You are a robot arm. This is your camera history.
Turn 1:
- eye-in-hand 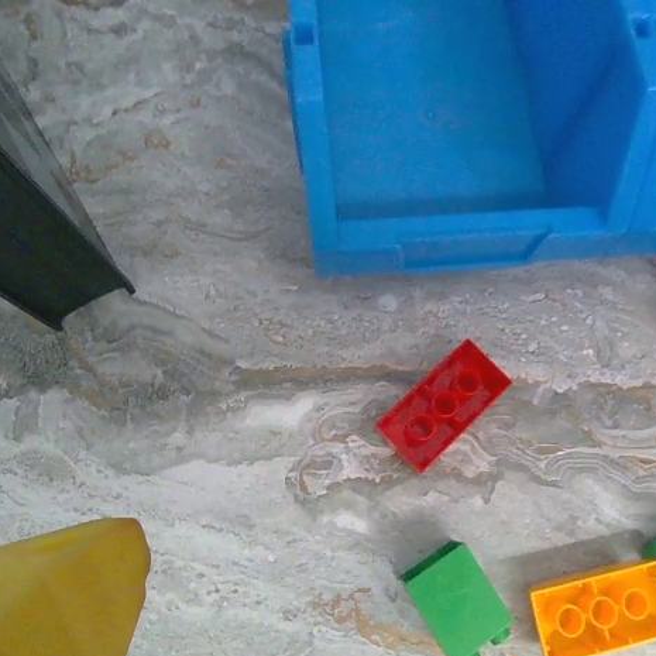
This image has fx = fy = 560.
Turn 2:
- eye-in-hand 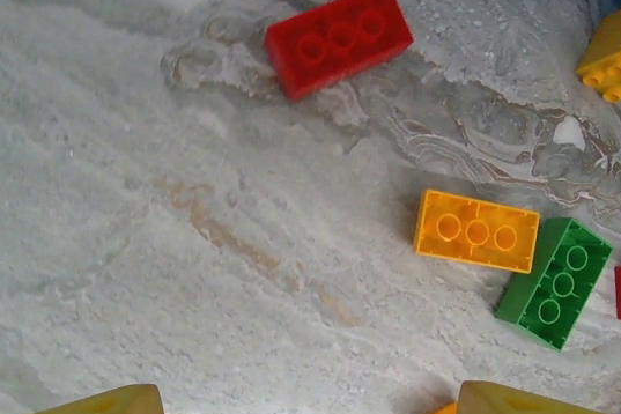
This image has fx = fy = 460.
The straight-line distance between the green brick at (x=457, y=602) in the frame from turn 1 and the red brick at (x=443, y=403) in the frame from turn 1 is 3.5 inches.
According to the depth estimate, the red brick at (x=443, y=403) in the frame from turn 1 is 10.7 inches from the camera.
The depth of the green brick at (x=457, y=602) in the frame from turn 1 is 9.2 inches.
